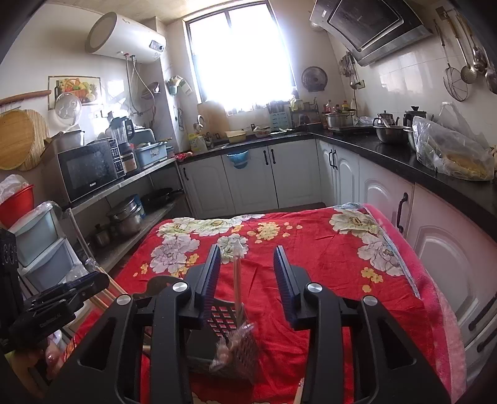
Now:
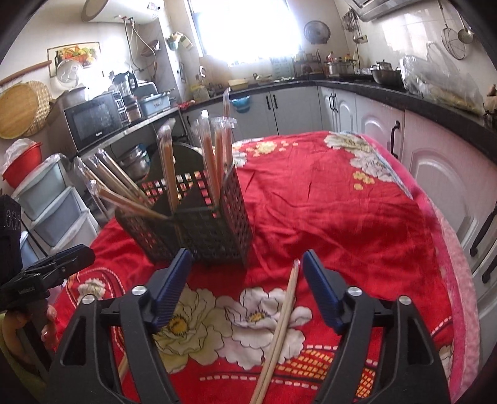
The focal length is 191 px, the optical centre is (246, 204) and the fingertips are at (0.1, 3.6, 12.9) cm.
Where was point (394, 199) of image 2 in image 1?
[402, 303]
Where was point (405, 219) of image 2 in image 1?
[410, 325]
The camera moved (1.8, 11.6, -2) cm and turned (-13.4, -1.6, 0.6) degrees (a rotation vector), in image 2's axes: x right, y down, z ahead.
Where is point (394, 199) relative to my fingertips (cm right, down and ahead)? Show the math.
Match in image 1: (402, 303)
Lens distortion: too large to triangulate
Depth: about 24.0 cm
Right of the camera: about 23.9 cm
Down from the camera: about -0.8 cm
From the fingertips = (right, down, depth) - fingertips = (23.9, -0.8, 24.0) - (0.1, 3.6, 12.9) = (23.8, -4.4, 11.1) cm
Would closing now pinch that exact spot? no
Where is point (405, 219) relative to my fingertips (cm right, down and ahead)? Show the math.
Match in image 1: (410, 325)
Lens distortion: too large to triangulate
Depth: about 20.9 cm
Right of the camera: about 23.4 cm
Down from the camera: about 2.2 cm
From the fingertips = (right, down, depth) - fingertips = (23.4, 2.2, 20.9) - (0.1, 3.6, 12.9) = (23.3, -1.4, 8.0) cm
Would closing now pinch that exact spot? no
